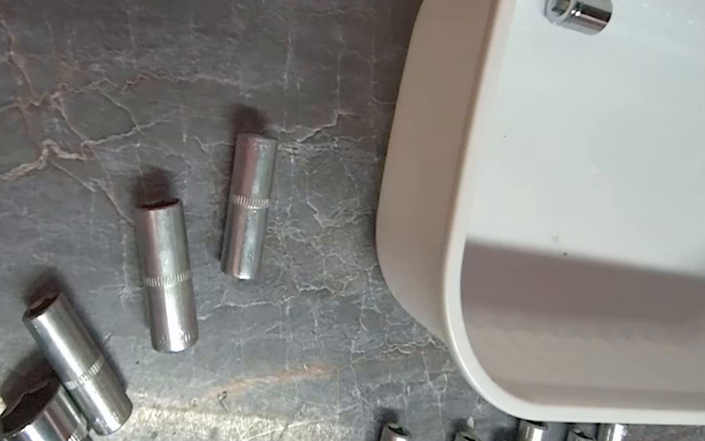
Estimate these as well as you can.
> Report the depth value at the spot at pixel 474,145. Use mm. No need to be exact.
178 mm
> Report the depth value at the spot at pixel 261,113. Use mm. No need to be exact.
212 mm
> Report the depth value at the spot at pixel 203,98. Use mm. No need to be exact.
200 mm
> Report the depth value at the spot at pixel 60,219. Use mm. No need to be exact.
184 mm
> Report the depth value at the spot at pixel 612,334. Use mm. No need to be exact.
298 mm
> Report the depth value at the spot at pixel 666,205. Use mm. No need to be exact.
318 mm
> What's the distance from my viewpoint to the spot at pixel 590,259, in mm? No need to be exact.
300 mm
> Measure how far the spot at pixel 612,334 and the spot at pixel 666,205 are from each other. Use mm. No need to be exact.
68 mm
